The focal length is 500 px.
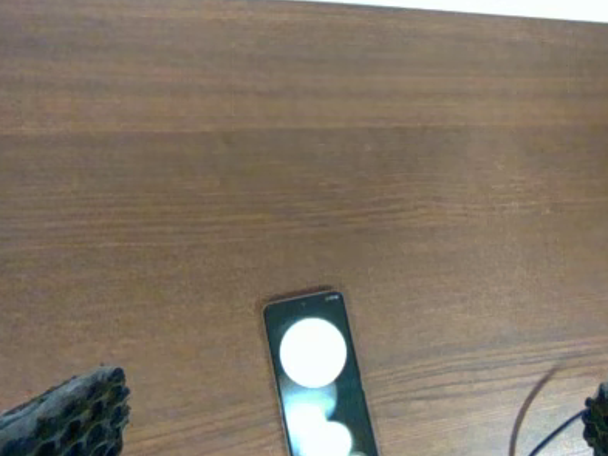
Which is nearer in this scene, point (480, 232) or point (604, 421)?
point (604, 421)

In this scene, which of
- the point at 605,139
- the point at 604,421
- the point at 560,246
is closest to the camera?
the point at 604,421

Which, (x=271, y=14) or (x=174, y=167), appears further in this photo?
(x=271, y=14)

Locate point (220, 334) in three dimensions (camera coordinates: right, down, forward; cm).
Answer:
(-6.7, 8.7, 42.4)

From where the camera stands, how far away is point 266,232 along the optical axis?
456 mm

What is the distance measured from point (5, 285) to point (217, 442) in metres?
0.201

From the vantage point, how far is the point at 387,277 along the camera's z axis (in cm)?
46.4

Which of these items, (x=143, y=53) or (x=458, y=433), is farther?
(x=143, y=53)

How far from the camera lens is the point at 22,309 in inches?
16.01

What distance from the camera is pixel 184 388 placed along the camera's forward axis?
40.9 cm

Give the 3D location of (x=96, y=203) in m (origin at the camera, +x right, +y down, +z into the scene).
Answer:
(-0.169, -0.020, 0.438)

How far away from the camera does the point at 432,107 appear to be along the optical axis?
0.525 metres

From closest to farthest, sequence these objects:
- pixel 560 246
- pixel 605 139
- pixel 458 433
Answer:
pixel 458 433, pixel 560 246, pixel 605 139

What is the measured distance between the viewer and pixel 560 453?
0.444 m

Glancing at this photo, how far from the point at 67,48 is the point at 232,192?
0.193 m

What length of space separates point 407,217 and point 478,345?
140 mm

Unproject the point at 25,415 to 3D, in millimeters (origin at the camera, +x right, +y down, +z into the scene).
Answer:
(-40, 27, 79)

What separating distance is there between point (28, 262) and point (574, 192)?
0.530m

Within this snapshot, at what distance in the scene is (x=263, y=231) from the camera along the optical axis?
1.494ft

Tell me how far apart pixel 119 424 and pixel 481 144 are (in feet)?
1.630

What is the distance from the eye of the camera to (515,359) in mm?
463

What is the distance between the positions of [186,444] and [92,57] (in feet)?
1.117

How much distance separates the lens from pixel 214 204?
45.4 centimetres
